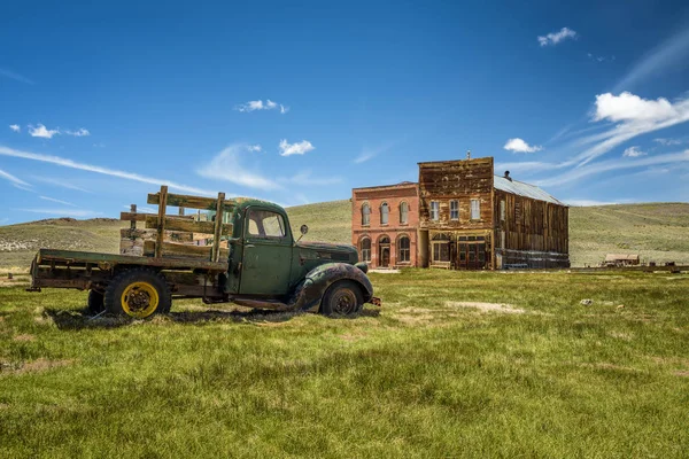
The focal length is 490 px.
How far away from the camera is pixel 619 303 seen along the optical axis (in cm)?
1416

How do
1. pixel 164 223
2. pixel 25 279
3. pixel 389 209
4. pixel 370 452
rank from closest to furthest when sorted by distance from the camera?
1. pixel 370 452
2. pixel 164 223
3. pixel 25 279
4. pixel 389 209

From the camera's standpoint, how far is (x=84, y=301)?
12.6 metres

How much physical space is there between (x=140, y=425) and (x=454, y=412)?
2486 millimetres

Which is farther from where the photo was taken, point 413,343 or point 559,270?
point 559,270

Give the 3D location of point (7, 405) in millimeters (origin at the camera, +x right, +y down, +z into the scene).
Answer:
(-2795, 1462, 4102)

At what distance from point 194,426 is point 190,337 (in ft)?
11.9

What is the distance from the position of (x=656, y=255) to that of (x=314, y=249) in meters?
64.8

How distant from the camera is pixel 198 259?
30.3ft

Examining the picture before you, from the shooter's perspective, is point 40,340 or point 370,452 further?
point 40,340

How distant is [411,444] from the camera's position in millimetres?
3492

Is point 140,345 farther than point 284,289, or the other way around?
point 284,289

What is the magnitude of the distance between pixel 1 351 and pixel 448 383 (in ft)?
17.3

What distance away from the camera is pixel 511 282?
24.1 metres

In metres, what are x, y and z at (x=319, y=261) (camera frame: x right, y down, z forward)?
(-0.53, 0.68, 10.60)

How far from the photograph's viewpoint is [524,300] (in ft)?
50.0

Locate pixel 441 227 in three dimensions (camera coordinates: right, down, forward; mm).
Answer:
(7800, -138, 39750)

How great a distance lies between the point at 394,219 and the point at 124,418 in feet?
125

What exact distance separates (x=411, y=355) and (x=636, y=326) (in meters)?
5.47

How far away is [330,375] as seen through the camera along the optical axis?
5188 millimetres

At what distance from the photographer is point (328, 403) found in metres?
4.29

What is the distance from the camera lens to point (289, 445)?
134 inches

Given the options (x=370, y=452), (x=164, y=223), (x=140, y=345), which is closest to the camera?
(x=370, y=452)
